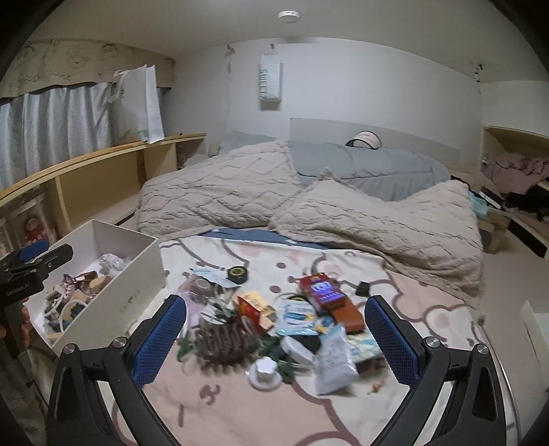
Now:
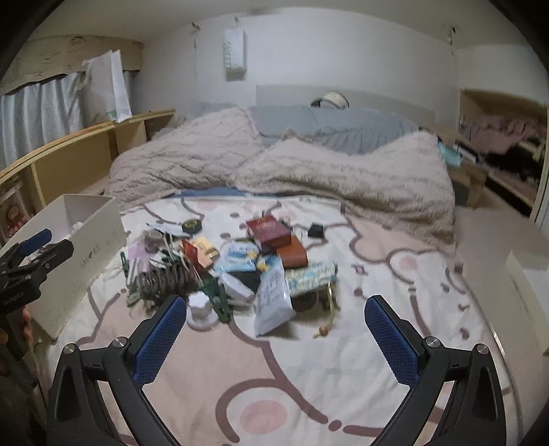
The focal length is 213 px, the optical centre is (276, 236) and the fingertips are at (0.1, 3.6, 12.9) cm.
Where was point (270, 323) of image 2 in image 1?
[333, 385]
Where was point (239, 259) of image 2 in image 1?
[298, 320]
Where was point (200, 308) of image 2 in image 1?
[269, 374]
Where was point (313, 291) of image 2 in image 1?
[373, 358]
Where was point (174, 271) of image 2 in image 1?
[234, 332]
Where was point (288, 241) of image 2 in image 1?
[342, 303]
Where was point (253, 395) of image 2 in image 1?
[319, 445]
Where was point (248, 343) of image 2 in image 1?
[311, 401]
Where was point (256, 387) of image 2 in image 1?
[322, 439]
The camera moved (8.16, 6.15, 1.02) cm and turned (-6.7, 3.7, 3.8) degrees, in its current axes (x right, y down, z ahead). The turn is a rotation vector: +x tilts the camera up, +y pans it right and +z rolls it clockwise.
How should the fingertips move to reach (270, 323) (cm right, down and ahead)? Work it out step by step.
In image 1: (333, 385)
Lens distortion: too large to triangulate
Depth ~ 24.4 cm
Right of the camera ~ -0.7 cm
Down from the camera ~ 10.7 cm
From the fingertips = (right, down, depth) - fingertips = (-0.7, 10.7, 24.4) - (0.1, 3.6, 12.9) = (-0.8, 7.1, 11.5) cm
If I closed now, would that point be between the fingertips? no
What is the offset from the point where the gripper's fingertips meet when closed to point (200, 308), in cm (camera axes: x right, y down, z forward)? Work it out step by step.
In image 1: (269, 374)
Lens distortion: too large to triangulate
Depth ~ 24.6 cm
Right of the camera ~ -9.6 cm
Down from the camera ~ 9.1 cm
From the fingertips = (right, down, depth) - fingertips = (-9.6, 9.1, 24.6) - (0.1, 3.6, 12.9) = (-9.7, 5.5, 11.7) cm
If I closed now, would that point be between the fingertips? no
